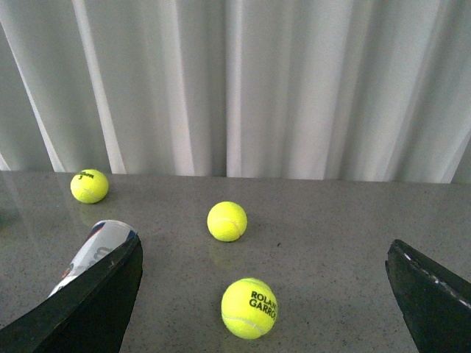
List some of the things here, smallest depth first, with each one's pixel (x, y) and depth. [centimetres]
yellow tennis ball: [249, 307]; 32.5 cm
silver can: [104, 237]; 38.6 cm
yellow tennis ball: [227, 220]; 47.2 cm
yellow tennis ball: [90, 186]; 56.9 cm

